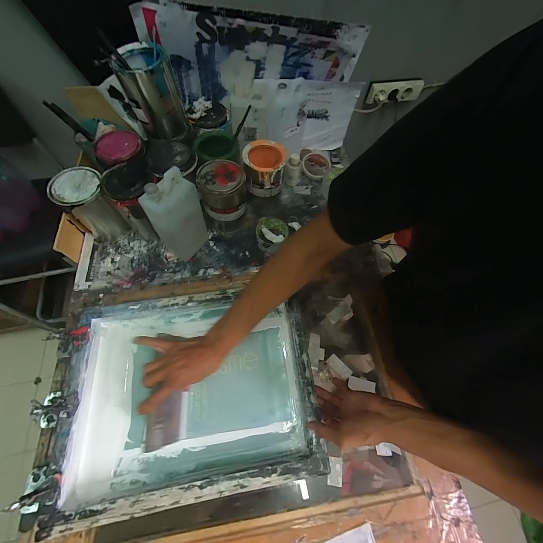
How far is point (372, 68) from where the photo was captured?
2.995 feet

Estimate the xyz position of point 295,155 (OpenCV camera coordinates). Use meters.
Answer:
(0.066, -0.323, 0.646)

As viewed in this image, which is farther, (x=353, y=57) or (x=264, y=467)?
(x=353, y=57)

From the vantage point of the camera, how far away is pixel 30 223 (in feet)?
2.447

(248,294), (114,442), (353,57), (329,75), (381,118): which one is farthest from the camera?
(381,118)

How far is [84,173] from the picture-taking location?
49.6cm

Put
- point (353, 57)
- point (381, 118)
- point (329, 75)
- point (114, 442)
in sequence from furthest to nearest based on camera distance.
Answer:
point (381, 118) > point (329, 75) > point (353, 57) > point (114, 442)

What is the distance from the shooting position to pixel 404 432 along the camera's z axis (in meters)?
0.323

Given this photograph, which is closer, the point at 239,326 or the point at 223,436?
the point at 239,326

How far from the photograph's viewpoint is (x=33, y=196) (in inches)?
28.81

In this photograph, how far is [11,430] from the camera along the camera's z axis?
1129 millimetres

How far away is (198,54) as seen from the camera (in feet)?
1.724

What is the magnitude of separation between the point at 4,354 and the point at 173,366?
1.555 m

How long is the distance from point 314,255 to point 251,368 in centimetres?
28.5

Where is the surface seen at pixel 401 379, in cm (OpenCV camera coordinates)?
(27.1, 22.4, 48.6)

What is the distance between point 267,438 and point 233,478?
84mm

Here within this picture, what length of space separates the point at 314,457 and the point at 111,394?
399 millimetres

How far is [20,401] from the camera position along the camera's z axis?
3.855 ft

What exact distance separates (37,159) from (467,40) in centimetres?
154.7

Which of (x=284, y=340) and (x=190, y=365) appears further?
(x=284, y=340)

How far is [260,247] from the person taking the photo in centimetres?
61.0

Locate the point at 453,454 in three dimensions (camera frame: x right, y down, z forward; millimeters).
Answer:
(237, 238, 303)

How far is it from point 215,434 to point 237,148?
2.081 feet
